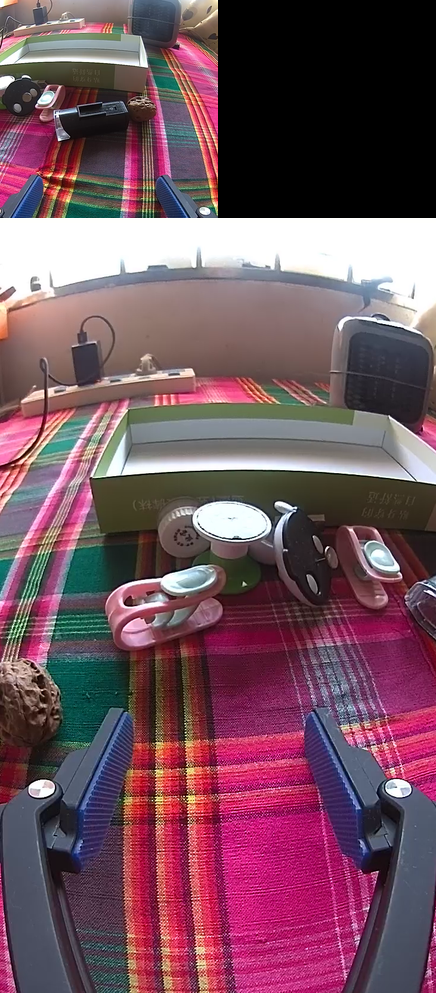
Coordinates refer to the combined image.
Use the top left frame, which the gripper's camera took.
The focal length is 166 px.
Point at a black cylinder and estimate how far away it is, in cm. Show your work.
Position in the image: (94, 120)
Opposite edges: (55, 125), (128, 112)
Apparent span = √((128 - 55)² + (125 - 112)²) = 74 px
True span ≈ 6.4 cm
Distance = focal length × true span / apparent span = 166 × 6.4 / 74 = 14.4 cm
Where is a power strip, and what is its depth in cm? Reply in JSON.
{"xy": [49, 26], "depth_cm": 44.6}
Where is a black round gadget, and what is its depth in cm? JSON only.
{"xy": [21, 100], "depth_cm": 16.5}
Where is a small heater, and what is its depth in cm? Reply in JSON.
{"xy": [156, 19], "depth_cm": 27.5}
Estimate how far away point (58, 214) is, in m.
0.10
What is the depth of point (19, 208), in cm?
7.3
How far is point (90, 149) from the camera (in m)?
0.14
